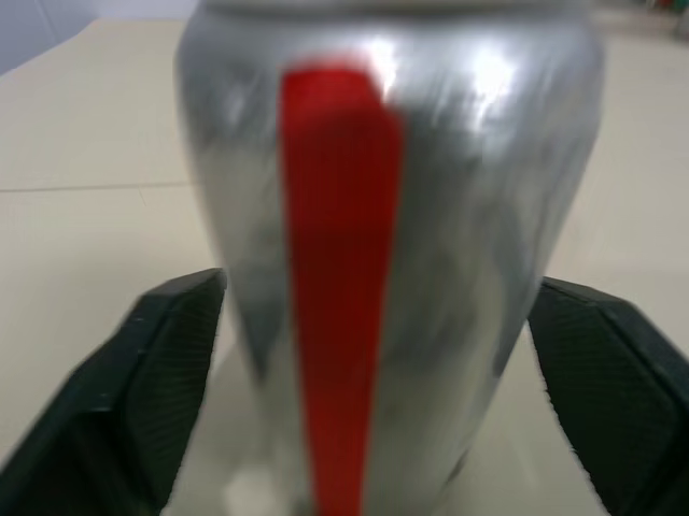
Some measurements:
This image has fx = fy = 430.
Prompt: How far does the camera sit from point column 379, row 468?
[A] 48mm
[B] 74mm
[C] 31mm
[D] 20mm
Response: B

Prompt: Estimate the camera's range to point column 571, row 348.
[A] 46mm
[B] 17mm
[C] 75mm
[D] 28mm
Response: C

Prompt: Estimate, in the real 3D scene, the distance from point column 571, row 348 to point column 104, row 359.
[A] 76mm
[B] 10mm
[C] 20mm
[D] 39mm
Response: A

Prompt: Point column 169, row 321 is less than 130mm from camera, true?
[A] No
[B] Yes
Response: B

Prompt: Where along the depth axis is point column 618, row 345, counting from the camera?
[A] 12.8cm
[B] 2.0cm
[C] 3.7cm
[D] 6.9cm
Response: D

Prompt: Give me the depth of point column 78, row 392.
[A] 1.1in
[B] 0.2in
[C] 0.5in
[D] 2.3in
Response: D

